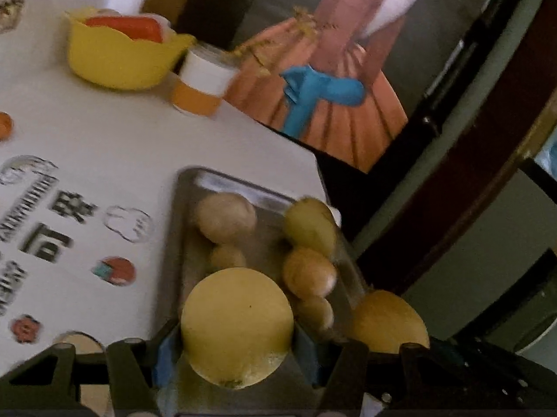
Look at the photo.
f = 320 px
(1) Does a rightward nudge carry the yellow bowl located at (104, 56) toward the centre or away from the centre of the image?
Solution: toward the centre
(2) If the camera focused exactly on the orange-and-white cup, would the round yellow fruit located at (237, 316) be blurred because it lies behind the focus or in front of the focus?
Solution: in front of the focus
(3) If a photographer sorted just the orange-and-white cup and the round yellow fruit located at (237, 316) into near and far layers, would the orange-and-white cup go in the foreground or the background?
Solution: the background
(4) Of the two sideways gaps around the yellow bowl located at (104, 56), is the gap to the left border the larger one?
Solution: no
